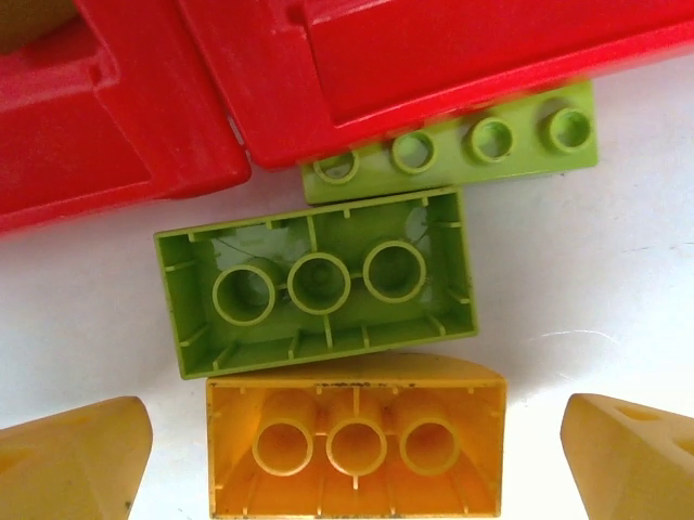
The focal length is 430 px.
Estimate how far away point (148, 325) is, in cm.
11.1
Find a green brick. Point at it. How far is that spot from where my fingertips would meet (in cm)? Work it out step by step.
Where the fingertips would meet: pixel (354, 418), depth ≈ 9.4 cm
Green brick: pixel (254, 286), depth ≈ 10.1 cm
Forward = object depth − fingertip depth = 10.1 − 9.4 = 0.7 cm
Right of the fingertips ≈ -2.4 cm
Down from the fingertips ≈ -2.8 cm
Total distance = √(forward² + right² + down²) = √(0.7² + (-2.4)² + (-2.8)²) = 3.8 cm
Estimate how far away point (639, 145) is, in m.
0.11
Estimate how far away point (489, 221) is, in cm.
11.0
